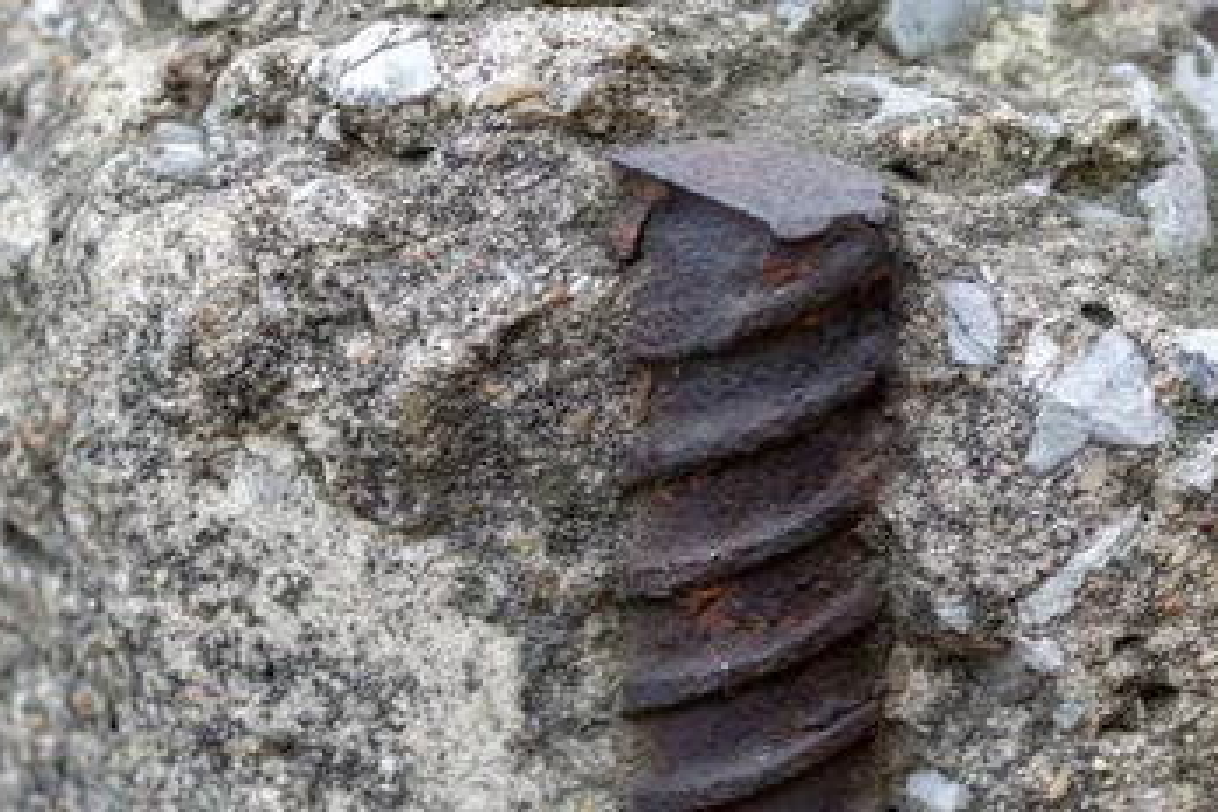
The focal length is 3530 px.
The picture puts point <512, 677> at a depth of 12.8 in.
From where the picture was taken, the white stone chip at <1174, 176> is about 13.2 in away.
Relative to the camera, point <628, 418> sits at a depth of 12.6 in.
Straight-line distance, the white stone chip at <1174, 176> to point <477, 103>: 2.6 in.
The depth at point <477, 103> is 12.6 in.
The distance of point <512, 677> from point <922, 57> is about 2.8 in.
